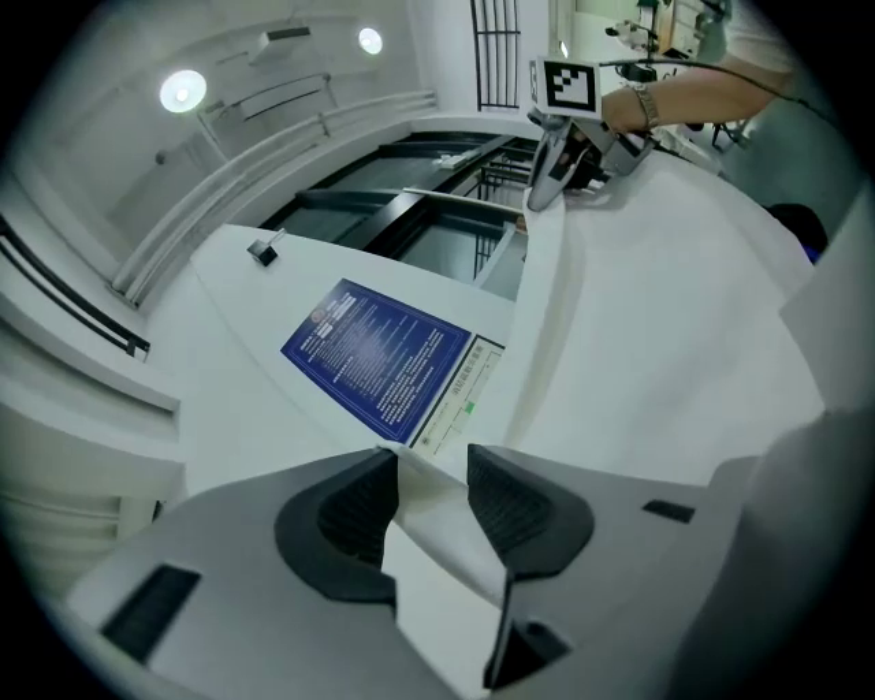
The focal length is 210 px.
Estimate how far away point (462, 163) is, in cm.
158.5
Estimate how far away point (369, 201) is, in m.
1.60
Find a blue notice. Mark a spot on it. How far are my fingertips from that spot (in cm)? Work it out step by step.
Where the fingertips would meet: at (449, 442), depth ≈ 11.0 cm
Blue notice: at (378, 357), depth ≈ 47.9 cm
Ahead = object depth - fingertip depth = 47.9 - 11.0 = 36.9 cm
Right of the fingertips ≈ -14.3 cm
Down from the fingertips ≈ -2.8 cm
Total distance = √(ahead² + right² + down²) = √(36.9² + (-14.3)² + (-2.8)²) = 39.7 cm
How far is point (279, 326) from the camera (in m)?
0.57
